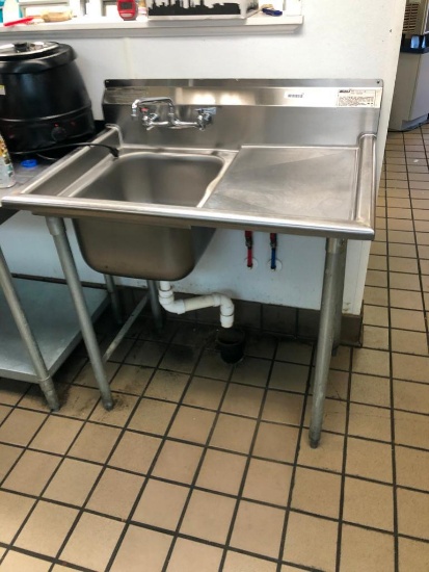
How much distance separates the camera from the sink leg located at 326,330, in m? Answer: 2.114 metres
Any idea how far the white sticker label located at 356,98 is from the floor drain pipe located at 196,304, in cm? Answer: 92.5 centimetres
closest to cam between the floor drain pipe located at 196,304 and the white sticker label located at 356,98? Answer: the white sticker label
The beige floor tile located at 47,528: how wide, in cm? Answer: 13.2 centimetres
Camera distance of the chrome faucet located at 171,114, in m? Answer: 2.384 metres
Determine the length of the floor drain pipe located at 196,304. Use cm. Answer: 28.3 centimetres
